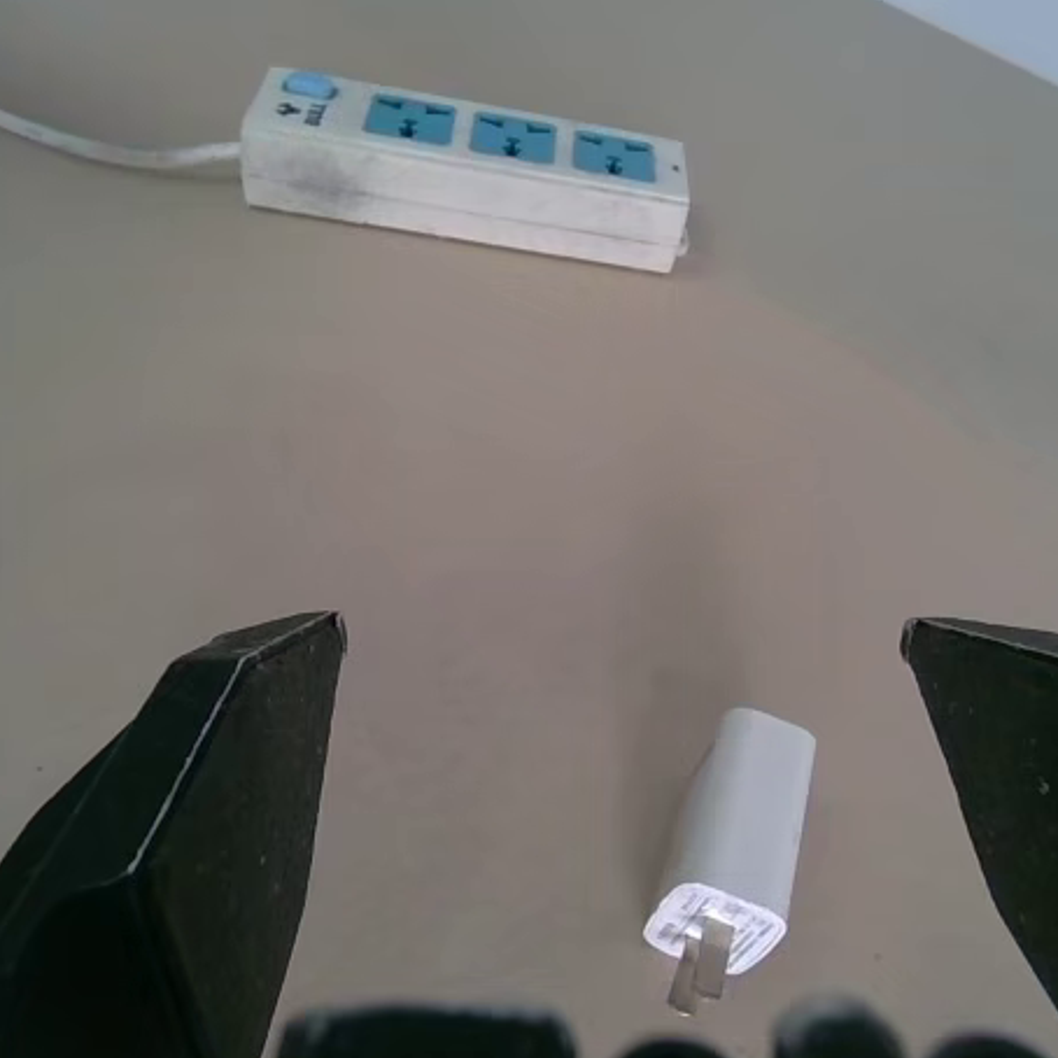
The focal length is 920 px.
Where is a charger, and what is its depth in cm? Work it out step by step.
Pixel: (730, 840)
Endpoints: (689, 1011), (782, 720)
Size in pixels = √((782 − 689)² + (1011 − 720)²) = 305 px
Actual size ≈ 7.2 cm
Depth = focal length × actual size ÷ size in pixels = 920 × 7.2 ÷ 305 = 21.7 cm
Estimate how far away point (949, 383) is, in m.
0.384
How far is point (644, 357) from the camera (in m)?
0.355
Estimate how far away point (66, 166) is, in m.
0.356
